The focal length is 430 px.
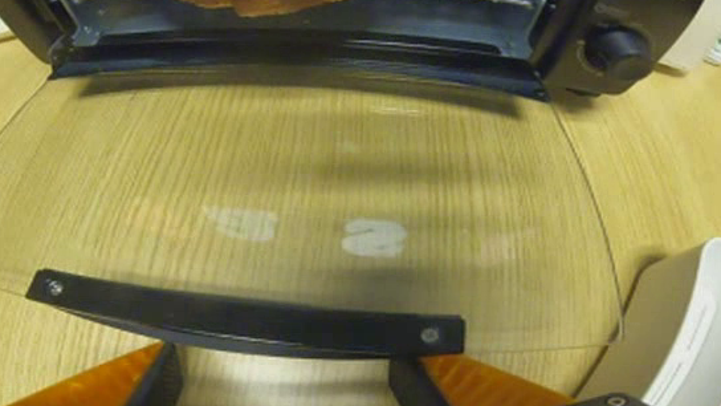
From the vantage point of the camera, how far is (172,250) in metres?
0.182

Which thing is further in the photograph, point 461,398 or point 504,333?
point 504,333

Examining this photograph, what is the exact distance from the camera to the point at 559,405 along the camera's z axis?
98mm

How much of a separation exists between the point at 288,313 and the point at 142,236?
9.0cm

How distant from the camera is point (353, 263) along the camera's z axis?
186 mm

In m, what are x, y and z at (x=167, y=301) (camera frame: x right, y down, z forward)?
(-0.068, 0.041, 0.141)

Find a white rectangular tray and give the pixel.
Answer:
(693, 331)

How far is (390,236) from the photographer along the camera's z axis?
19.4cm

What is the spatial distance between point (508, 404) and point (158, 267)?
0.154 meters

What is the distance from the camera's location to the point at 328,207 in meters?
0.199

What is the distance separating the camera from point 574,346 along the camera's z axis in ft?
0.554

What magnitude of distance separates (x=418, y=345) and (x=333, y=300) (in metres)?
0.049

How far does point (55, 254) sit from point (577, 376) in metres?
0.257

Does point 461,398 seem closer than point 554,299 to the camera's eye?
Yes

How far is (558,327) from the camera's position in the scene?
0.571ft

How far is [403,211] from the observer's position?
0.201 meters

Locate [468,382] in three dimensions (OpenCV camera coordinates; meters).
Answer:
(0.034, 0.060, 0.117)
